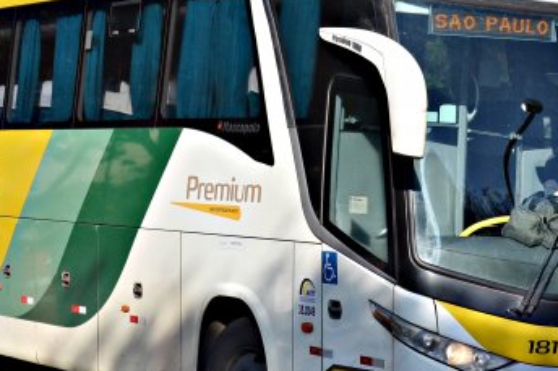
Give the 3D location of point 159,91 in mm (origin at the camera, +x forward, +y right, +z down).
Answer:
(12684, -904, -714)

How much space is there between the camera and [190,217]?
12.1 m

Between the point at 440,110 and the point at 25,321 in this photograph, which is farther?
the point at 25,321

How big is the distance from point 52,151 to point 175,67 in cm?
218

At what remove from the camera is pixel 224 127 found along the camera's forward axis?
11728 millimetres

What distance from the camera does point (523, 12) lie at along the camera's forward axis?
10438 millimetres

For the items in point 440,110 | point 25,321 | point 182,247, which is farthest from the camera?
point 25,321

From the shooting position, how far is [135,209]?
12901 mm

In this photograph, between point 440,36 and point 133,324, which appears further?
point 133,324

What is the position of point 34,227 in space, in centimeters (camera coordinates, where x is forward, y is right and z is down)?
(1448, -211, 36)

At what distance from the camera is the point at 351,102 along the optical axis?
10453 mm

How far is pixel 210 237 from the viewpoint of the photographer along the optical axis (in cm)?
1188

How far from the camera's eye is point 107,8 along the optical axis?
45.0 ft

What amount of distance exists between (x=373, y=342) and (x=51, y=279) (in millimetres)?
4779

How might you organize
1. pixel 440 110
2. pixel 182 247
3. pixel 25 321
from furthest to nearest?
pixel 25 321
pixel 182 247
pixel 440 110

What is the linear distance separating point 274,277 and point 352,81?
4.97ft

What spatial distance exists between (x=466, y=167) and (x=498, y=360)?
117cm

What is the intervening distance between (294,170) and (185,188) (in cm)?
154

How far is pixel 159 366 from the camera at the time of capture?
1252cm

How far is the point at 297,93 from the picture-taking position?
10944mm

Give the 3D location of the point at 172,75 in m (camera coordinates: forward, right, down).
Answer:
(12.53, -0.80, -0.83)

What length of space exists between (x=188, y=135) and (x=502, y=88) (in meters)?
2.87

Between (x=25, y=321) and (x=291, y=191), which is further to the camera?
(x=25, y=321)
